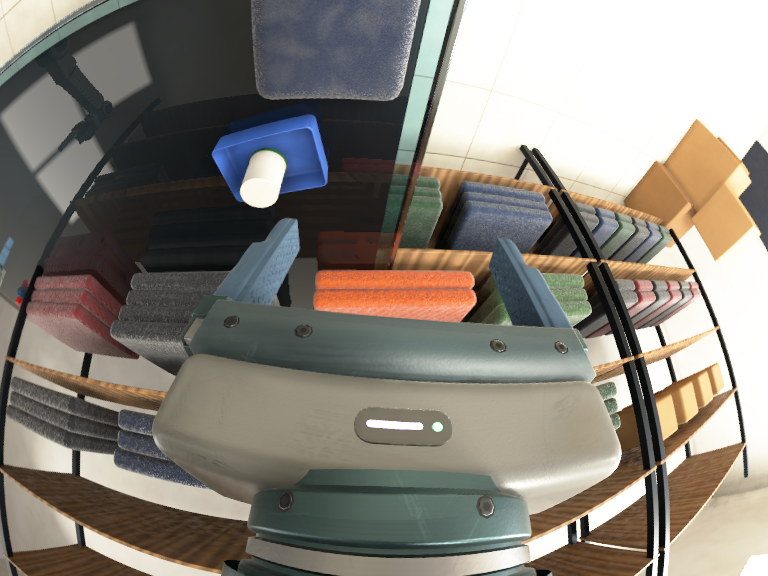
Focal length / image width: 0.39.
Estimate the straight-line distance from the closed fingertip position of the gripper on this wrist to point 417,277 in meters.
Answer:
0.730

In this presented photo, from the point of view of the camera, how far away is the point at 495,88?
46.07 inches

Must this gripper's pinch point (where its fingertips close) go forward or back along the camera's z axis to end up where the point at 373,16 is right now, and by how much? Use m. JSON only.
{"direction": "forward", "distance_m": 0.117}

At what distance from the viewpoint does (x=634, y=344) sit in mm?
870

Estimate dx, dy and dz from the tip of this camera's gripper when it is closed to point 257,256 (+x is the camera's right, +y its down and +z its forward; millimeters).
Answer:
(-62, 12, -41)

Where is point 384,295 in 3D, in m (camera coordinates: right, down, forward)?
(0.001, 0.022, 0.850)

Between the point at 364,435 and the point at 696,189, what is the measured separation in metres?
2.651

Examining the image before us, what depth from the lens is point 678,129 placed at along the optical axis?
1.155m

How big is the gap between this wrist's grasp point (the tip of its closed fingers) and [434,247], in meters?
1.417

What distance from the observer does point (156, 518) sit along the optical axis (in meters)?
0.591

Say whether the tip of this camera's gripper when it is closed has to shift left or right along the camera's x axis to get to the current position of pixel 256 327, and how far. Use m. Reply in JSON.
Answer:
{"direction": "left", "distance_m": 0.040}

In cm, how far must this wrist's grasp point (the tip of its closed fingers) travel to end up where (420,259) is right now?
80.2

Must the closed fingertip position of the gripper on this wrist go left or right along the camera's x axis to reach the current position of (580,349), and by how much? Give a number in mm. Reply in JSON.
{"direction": "right", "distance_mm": 51}

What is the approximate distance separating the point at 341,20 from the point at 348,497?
1.523 ft

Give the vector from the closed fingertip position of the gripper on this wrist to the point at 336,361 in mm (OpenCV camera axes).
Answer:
(-18, 42, -96)

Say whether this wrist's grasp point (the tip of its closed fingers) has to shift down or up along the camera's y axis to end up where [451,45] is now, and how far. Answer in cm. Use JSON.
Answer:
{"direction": "up", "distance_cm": 37.3}

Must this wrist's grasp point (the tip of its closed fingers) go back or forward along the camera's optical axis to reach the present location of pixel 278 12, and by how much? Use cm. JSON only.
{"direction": "forward", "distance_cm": 9.2}

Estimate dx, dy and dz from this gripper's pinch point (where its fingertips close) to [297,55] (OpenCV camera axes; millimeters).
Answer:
(-131, -306, 156)

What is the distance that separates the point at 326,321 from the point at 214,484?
0.053 meters

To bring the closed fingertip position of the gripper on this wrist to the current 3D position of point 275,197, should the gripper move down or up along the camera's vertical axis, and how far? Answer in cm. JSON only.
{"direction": "up", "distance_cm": 14.3}
